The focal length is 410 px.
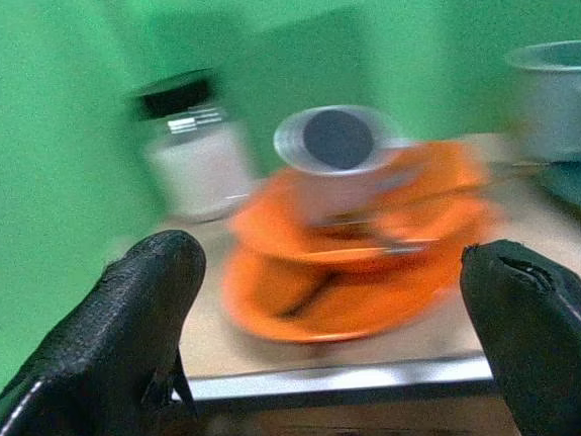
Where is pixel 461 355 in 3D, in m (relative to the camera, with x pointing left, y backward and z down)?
(-0.100, -0.240, 0.081)

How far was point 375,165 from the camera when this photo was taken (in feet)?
0.989

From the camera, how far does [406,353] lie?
0.251 metres

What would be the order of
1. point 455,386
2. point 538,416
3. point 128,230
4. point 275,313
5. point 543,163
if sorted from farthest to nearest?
point 128,230
point 543,163
point 275,313
point 455,386
point 538,416

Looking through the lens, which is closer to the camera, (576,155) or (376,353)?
(376,353)

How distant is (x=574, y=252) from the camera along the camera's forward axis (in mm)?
281

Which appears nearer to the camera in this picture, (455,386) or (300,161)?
(455,386)

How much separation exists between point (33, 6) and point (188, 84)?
0.152m

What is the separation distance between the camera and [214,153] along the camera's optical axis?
0.449 meters

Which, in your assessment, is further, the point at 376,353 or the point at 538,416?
the point at 376,353

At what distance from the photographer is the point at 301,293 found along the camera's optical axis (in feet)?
1.022

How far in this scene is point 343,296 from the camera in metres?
0.300

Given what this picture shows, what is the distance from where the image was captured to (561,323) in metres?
0.064

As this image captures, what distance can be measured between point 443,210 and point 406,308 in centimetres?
7.9

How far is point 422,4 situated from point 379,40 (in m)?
0.055

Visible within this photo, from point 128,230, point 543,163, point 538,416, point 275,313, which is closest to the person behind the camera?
point 538,416

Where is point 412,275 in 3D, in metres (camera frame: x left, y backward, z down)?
(-0.087, -0.294, 0.041)

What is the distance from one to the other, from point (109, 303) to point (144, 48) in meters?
0.497

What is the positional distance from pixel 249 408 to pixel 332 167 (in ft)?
0.696

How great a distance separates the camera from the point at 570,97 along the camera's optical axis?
29.7 centimetres

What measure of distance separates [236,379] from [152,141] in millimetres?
291

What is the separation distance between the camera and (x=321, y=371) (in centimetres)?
25.9

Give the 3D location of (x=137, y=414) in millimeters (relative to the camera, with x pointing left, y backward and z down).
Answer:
(26, -70, 33)
